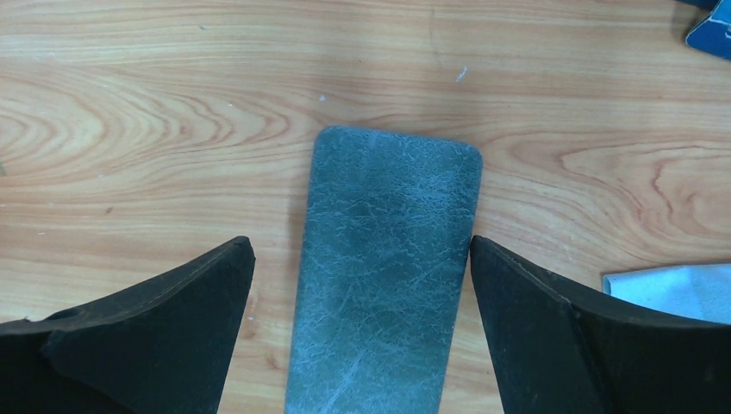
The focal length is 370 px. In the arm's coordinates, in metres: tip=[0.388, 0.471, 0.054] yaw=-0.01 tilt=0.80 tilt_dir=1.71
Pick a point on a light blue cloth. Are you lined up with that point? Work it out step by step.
Light blue cloth: pixel (684, 291)
Spot straight below the gripper: (347, 249)
Error right in the picture ~ 0.139 m
Error up in the picture ~ -0.021 m
Picture right, in the arm's axes = (cos(yaw), sin(yaw)) = (cos(-0.01), sin(-0.01)) = (1.000, -0.010)
Picture up, in the arm's axes = (-sin(yaw), cos(yaw)) = (0.010, 1.000)
Move = error right * picture right + error up * picture up = 0.139 * (1.000, -0.010) + (-0.021) * (0.010, 1.000) = (0.139, -0.022) m
Target = tip + move = (0.388, 0.471) + (0.139, -0.022) = (0.527, 0.449) m
Distance to move = sqrt(0.139**2 + (-0.022)**2) = 0.141 m
Lined up (within 0.02 m)? 0.141 >= 0.02, so no
